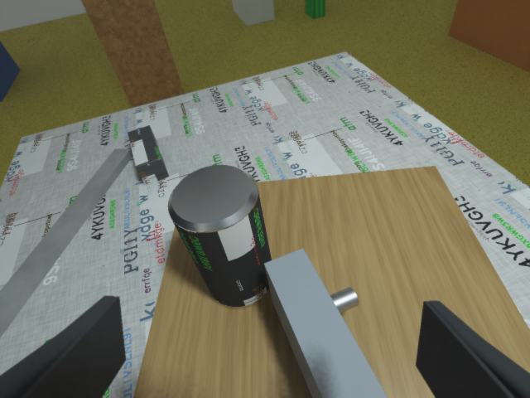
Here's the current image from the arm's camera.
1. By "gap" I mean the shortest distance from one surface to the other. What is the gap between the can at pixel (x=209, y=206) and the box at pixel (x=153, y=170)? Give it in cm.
16.1 centimetres
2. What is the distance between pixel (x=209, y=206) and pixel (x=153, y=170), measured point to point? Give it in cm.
23.4 centimetres
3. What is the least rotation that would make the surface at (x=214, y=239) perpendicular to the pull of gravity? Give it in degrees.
90°
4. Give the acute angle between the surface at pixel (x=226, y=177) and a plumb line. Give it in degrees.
90°
